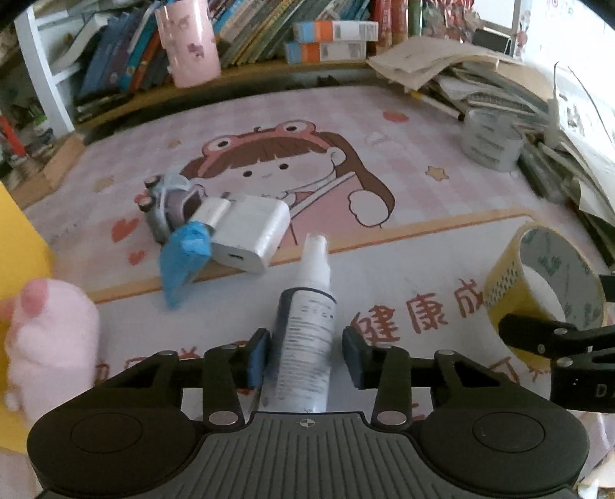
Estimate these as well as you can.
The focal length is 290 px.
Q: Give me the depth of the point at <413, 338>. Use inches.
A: 6.6 inches
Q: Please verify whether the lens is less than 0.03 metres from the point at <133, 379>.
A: no
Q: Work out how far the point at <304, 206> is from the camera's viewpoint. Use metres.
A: 0.240 metres
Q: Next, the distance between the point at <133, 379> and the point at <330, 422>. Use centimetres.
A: 6.2 centimetres
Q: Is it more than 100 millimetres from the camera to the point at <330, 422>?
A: no
